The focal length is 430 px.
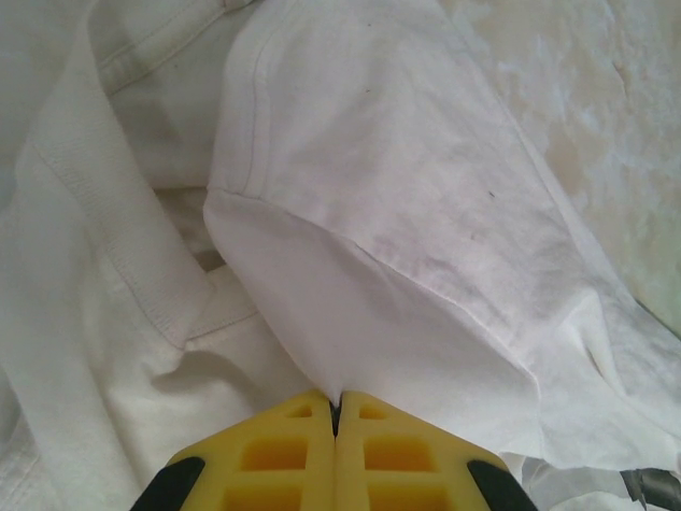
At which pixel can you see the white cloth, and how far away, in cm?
(372,213), 17.9 cm

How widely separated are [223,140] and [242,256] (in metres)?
0.044

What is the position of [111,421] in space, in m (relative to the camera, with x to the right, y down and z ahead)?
(-0.068, 0.049, 0.122)

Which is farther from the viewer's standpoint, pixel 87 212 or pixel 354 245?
pixel 354 245

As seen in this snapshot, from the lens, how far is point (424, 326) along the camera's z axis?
0.579ft

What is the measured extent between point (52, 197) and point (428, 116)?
15.5 cm

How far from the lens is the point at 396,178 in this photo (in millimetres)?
187

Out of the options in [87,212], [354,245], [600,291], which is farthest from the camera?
[600,291]

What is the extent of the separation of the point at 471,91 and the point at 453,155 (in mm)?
38

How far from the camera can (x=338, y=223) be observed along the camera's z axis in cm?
17.1

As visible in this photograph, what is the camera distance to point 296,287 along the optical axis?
0.144 meters

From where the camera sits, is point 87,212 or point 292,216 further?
point 292,216

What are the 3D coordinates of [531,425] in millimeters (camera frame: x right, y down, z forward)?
(103, 92, 228)

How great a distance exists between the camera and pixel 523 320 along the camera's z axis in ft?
0.708

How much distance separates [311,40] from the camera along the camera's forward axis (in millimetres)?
170

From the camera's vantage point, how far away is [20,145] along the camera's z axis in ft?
0.424

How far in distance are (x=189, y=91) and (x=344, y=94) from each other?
0.062 m

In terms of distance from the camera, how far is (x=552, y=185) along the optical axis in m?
0.250
